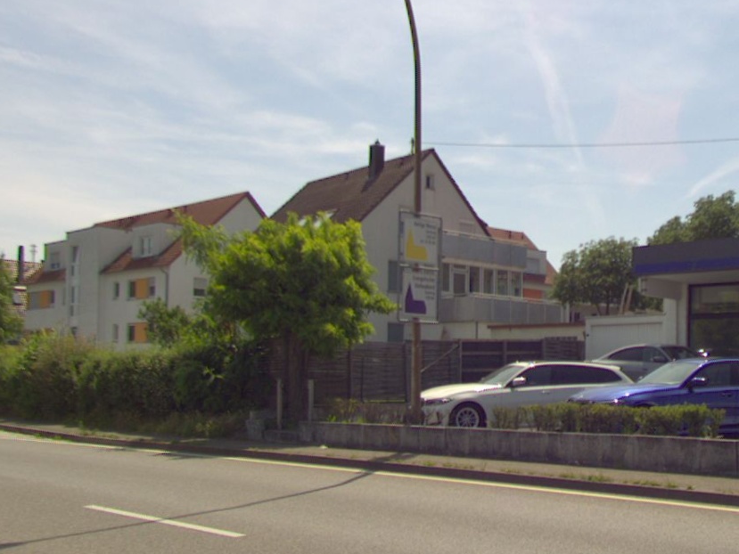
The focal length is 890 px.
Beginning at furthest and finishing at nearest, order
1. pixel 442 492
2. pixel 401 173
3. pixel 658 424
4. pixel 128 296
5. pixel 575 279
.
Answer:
pixel 128 296, pixel 575 279, pixel 401 173, pixel 658 424, pixel 442 492

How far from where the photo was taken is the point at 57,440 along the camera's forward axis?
846 inches

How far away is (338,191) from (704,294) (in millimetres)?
26460

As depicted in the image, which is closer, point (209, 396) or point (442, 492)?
point (442, 492)

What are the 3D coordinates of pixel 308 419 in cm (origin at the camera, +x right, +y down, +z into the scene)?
(-123, 294, 1910)

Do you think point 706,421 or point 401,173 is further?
point 401,173

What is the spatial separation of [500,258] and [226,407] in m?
25.2

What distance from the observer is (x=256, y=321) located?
18.0 meters

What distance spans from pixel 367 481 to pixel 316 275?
6.71 m

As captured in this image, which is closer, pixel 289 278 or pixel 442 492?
pixel 442 492

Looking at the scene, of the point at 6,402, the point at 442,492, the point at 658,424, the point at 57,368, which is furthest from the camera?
the point at 6,402

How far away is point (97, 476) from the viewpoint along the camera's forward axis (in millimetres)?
13676

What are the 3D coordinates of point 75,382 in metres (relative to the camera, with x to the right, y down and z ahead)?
(-7.82, 2.83, 25.52)

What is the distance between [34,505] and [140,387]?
10828mm

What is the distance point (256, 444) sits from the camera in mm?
17628

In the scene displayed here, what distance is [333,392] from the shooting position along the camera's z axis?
20.0 metres

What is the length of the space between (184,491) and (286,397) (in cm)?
756

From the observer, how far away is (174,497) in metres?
10.9

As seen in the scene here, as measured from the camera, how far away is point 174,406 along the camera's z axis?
20190 mm

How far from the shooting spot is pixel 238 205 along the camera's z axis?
62.0m

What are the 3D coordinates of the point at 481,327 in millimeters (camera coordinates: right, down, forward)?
(4947, 2116, 38582)

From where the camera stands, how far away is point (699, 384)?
13457mm

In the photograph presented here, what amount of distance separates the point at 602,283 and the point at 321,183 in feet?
60.2
